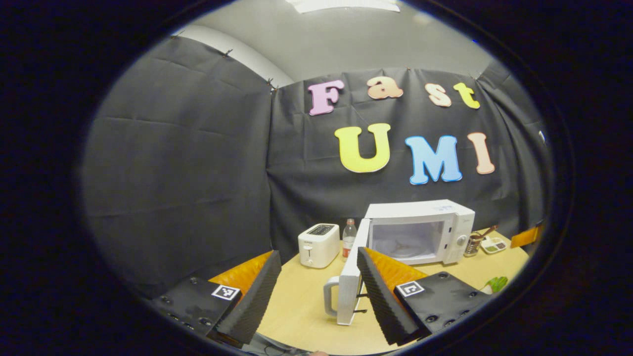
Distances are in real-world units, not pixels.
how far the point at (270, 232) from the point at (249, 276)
About 111 cm.
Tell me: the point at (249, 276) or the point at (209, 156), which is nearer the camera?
The point at (249, 276).
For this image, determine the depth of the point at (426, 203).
About 62 cm.
